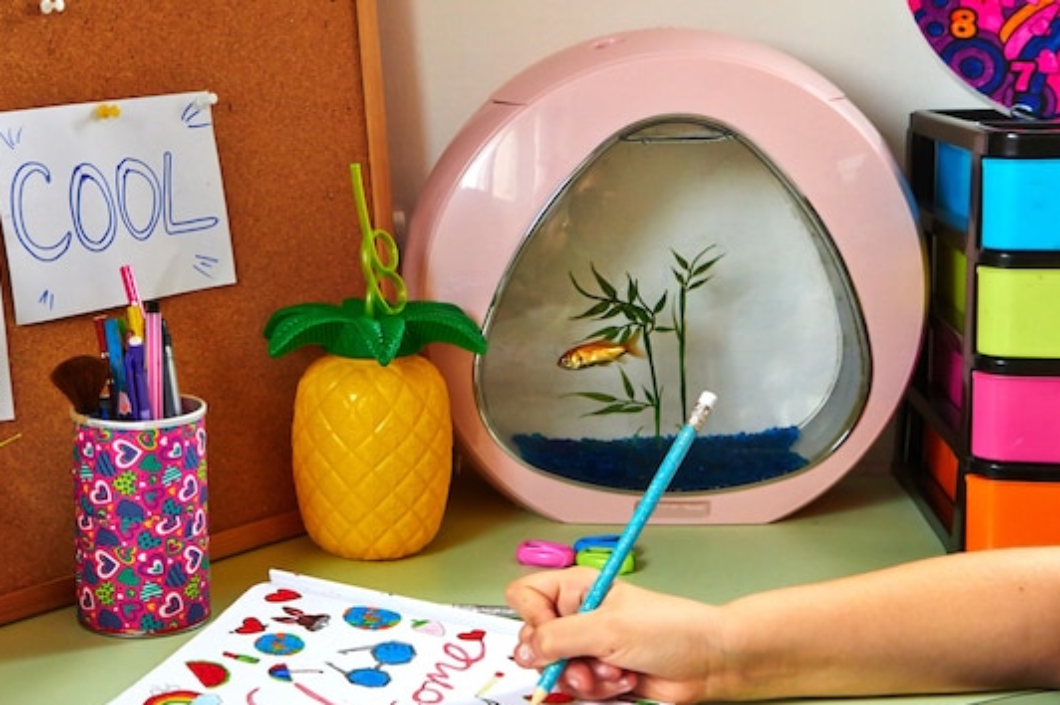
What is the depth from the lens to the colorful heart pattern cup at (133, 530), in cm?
88.4
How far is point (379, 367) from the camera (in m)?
1.01
